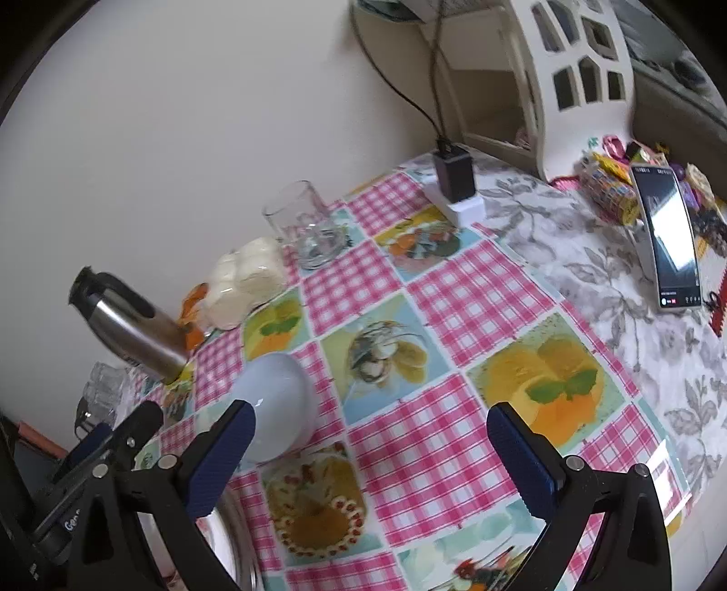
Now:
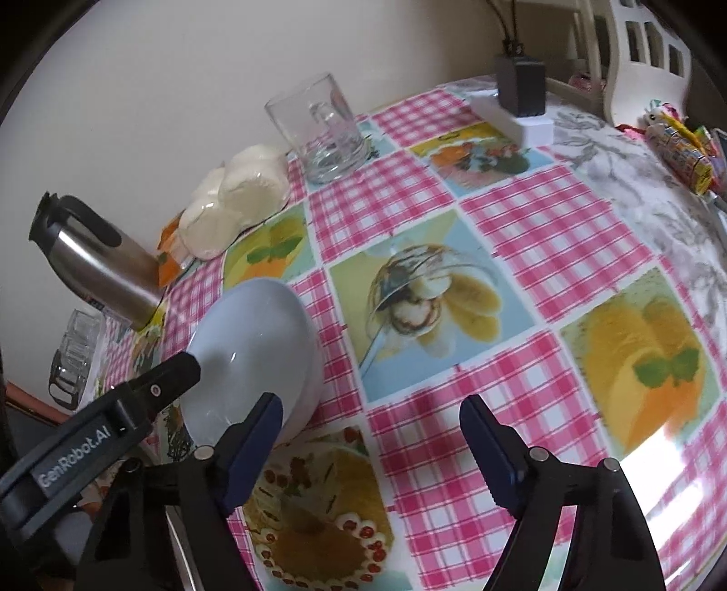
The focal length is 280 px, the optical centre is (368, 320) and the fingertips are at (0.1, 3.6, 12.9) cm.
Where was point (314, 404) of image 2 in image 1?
[312, 429]
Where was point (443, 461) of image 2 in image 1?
[393, 458]
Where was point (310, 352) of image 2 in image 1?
[308, 397]
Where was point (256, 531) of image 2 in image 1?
[277, 520]
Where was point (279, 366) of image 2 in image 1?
[290, 408]
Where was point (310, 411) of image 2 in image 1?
[309, 434]
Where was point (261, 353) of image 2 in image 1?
[278, 399]
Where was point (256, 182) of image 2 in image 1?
[263, 274]
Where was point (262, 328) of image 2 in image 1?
[278, 383]
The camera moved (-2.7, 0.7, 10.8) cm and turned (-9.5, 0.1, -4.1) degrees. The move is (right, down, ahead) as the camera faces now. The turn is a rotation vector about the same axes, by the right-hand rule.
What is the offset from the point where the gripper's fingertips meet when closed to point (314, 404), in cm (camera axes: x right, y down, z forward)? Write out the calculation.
In image 1: (312, 429)
Lens distortion: too large to triangulate
Estimated depth ≈ 13.7 cm
Right of the camera ≈ -2.8 cm
Down from the camera ≈ 4.3 cm
Offset = (right, down, depth) - fingertips = (-2.8, 4.3, 13.7) - (0.1, 3.6, 12.9) = (-2.9, 0.7, 0.8) cm
Would the fingertips close on that exact spot? maybe
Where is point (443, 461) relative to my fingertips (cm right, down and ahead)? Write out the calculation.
In image 1: (393, 458)
Lens distortion: too large to triangulate
Estimated depth ≈ 13.5 cm
Right of the camera ≈ 4.1 cm
Down from the camera ≈ 7.7 cm
Offset = (right, down, depth) - fingertips = (4.1, 7.7, 13.5) - (0.1, 3.6, 12.9) = (4.0, 4.1, 0.6) cm
Would the fingertips close on that exact spot? no
